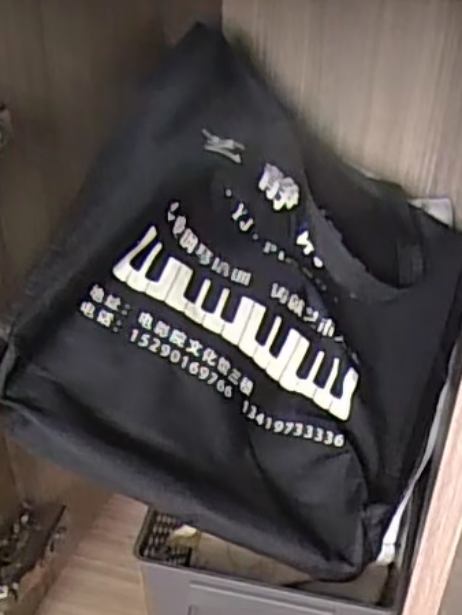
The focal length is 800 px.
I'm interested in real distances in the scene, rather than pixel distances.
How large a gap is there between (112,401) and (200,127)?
0.686 feet

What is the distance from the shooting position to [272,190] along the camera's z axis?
1.851 ft

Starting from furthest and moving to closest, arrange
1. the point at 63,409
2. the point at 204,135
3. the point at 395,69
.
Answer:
the point at 395,69, the point at 204,135, the point at 63,409

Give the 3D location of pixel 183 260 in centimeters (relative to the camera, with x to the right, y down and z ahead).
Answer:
(-3.0, -2.9, 52.0)

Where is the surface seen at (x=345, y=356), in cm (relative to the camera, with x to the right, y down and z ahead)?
(7.7, 3.3, 53.8)

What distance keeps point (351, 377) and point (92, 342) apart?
6.87 inches

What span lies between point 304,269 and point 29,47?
23.2 cm

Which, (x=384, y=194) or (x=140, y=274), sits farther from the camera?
(x=384, y=194)

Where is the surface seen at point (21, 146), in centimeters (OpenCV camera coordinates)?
(-11.4, -8.6, 45.8)

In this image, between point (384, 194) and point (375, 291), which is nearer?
point (375, 291)

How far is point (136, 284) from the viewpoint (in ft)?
1.61

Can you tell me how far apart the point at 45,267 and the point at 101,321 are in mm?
46

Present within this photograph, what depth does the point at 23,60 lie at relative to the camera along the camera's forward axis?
0.45m

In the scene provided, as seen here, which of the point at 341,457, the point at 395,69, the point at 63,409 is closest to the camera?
the point at 63,409

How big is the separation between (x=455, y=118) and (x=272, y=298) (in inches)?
11.13

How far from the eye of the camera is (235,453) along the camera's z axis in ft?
1.57

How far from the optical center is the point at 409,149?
0.73 meters

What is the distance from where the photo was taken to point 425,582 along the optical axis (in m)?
0.37

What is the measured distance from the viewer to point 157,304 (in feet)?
1.61

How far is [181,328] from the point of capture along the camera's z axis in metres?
0.48

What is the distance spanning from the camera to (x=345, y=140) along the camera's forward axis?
733 millimetres

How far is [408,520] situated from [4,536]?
0.26 m

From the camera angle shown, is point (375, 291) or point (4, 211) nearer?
point (4, 211)
